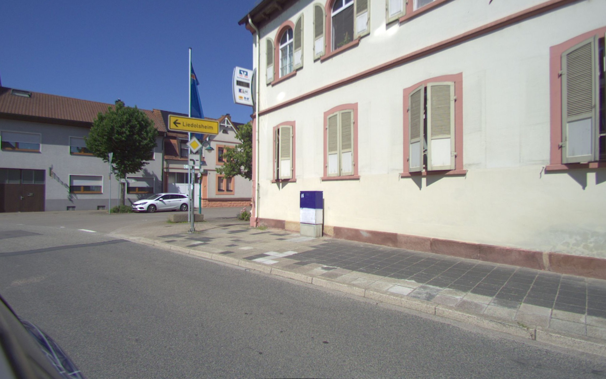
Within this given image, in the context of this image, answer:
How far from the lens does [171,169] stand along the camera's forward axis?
2989 cm

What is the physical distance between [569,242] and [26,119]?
30691mm

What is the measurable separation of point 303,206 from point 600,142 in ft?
22.4

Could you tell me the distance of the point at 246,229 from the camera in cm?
1233

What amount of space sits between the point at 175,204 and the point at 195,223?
10.6 m

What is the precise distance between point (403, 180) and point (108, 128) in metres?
22.1

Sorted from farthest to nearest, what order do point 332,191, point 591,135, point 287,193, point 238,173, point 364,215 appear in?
point 238,173 → point 287,193 → point 332,191 → point 364,215 → point 591,135

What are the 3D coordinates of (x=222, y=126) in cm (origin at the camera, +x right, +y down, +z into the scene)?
(-276, -220, 1151)

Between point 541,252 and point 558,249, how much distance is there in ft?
0.77

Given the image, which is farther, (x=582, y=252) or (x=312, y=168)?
(x=312, y=168)

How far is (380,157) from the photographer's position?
814cm

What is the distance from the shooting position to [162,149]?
2944 centimetres

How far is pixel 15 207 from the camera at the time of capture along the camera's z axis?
23321 millimetres

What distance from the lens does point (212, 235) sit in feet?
34.6

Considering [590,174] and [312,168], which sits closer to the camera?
[590,174]

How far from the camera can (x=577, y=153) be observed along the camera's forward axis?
504 cm

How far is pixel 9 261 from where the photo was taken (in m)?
7.23

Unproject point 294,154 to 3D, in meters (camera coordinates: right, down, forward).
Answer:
(-0.13, -1.14, 10.99)

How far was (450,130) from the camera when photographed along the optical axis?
6.66 meters

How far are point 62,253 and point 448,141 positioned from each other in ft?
32.0

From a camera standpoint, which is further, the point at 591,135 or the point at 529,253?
the point at 529,253

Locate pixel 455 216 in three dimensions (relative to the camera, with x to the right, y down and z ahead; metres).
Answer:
(3.31, 0.57, 6.61)

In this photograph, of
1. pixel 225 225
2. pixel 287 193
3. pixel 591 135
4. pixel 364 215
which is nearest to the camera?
pixel 591 135
